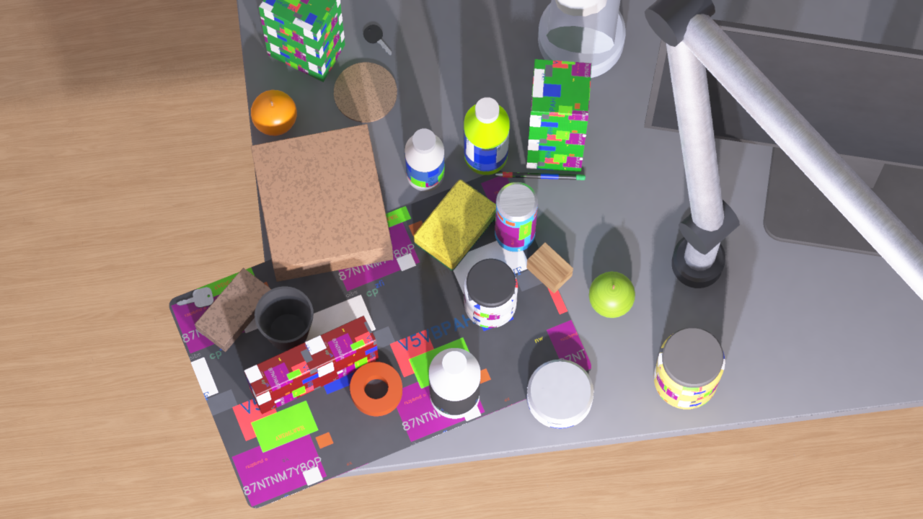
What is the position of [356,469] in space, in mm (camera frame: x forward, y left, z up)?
(3221, 135, -270)

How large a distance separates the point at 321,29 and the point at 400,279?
1.124ft

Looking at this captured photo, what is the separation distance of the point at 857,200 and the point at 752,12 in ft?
2.613

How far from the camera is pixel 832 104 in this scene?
3050mm

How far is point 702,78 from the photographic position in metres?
2.818

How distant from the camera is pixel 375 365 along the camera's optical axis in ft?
10.635

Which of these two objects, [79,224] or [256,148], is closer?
[256,148]

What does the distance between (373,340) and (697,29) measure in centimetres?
69.2

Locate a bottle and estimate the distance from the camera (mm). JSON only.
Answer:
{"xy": [486, 137], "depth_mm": 3221}

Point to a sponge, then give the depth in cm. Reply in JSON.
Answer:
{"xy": [456, 225], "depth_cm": 328.6}

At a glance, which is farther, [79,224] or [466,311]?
[79,224]

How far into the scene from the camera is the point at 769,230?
10.858 feet

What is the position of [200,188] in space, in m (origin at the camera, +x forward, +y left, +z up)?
(4.219, 0.438, 0.119)

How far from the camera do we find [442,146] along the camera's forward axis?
325.6 cm

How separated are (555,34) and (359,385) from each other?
0.524 meters

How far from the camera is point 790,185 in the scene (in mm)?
3329

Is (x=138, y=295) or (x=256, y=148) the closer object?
(x=256, y=148)

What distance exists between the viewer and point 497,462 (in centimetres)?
407.6

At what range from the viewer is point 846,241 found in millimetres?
3305
